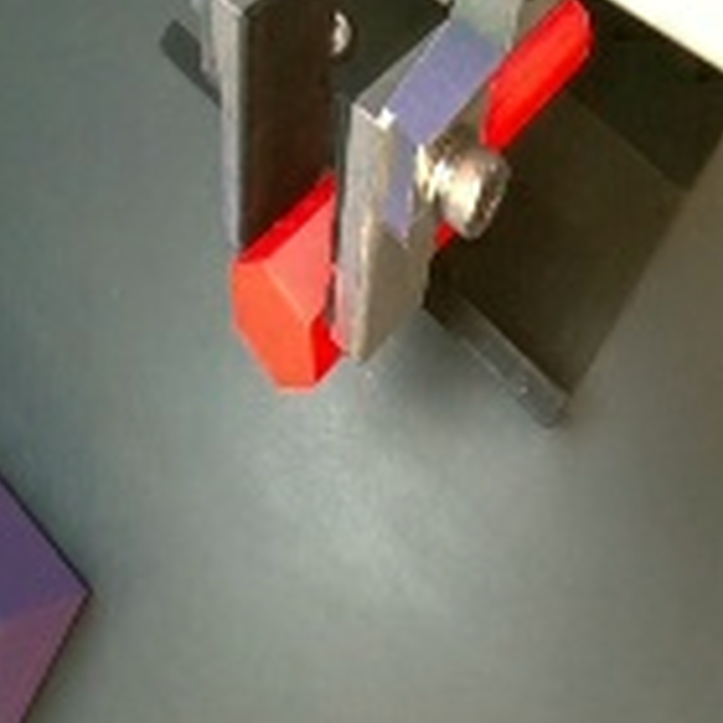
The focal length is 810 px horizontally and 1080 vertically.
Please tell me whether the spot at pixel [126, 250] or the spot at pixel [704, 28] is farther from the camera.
spot at pixel [126, 250]
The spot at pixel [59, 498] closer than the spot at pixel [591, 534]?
No.
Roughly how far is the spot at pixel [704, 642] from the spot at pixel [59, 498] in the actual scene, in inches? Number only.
8
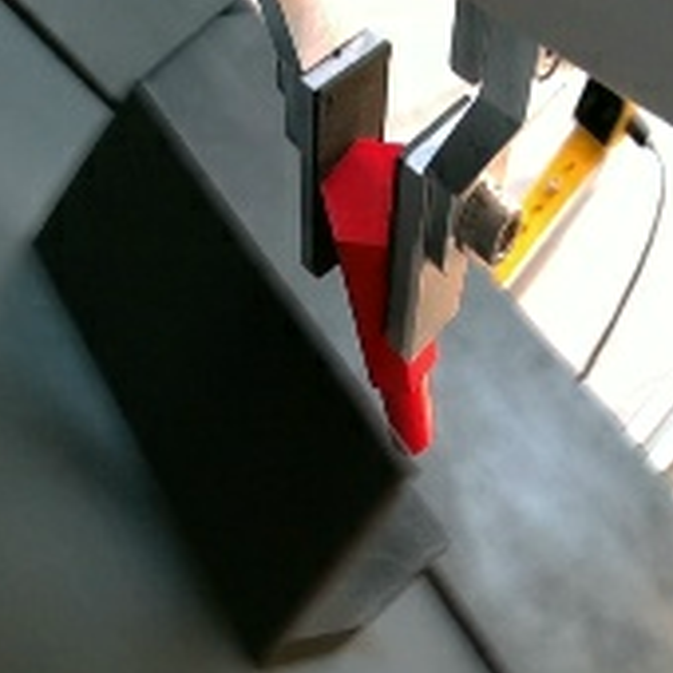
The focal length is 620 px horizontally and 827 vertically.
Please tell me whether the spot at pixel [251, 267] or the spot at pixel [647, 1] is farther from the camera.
spot at pixel [251, 267]
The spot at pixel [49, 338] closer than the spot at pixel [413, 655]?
Yes.
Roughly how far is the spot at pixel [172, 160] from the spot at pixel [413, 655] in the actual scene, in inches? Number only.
6
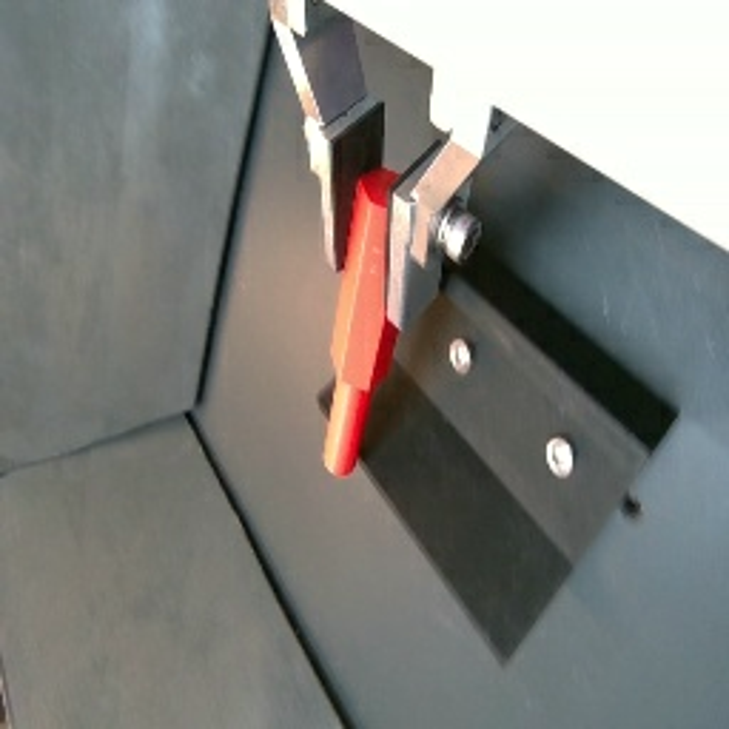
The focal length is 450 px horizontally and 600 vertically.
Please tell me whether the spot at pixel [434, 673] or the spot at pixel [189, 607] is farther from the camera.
spot at pixel [189, 607]
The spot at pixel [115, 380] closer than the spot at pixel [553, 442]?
No.
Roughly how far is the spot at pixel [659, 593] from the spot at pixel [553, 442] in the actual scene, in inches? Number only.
2
